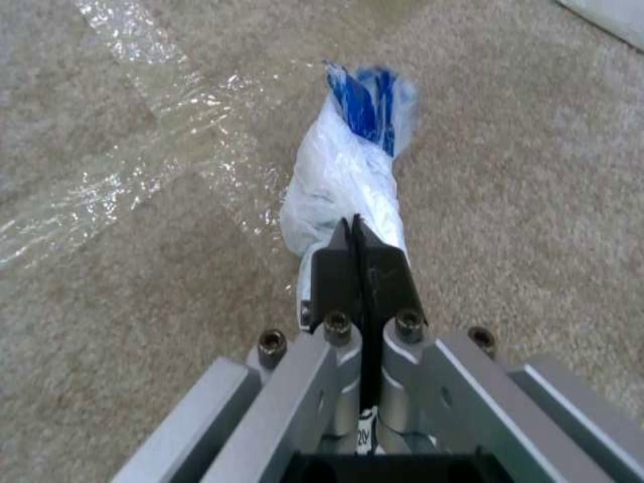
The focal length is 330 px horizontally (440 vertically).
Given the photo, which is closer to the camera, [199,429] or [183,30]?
[199,429]

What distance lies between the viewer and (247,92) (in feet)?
0.774

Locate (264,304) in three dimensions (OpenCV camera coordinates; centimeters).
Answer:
(-3.2, 2.5, 17.2)

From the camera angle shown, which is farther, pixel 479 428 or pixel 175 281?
pixel 175 281

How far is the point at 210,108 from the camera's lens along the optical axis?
0.227 meters

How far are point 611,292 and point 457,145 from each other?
0.371 ft

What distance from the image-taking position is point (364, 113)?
0.530 feet

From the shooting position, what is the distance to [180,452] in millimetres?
57

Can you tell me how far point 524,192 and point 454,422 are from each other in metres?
0.188

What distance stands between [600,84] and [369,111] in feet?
0.816

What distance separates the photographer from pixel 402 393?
9.1cm

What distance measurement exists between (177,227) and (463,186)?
0.182 meters

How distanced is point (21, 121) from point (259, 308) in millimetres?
188

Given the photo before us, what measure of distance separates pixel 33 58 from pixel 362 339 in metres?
0.289

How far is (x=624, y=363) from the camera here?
0.174 m

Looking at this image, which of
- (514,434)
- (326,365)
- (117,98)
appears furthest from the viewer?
(117,98)

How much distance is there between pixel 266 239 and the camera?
0.616 feet

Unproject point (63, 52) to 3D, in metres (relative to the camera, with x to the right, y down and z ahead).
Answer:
(-0.195, -0.106, 0.238)

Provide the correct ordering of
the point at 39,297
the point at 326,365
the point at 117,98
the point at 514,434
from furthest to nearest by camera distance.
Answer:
the point at 117,98 → the point at 39,297 → the point at 326,365 → the point at 514,434

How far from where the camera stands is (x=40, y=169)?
7.67 inches

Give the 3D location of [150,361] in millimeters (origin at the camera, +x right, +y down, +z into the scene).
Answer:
(-85, 44, 156)

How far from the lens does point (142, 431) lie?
14.3cm

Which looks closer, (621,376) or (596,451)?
(596,451)
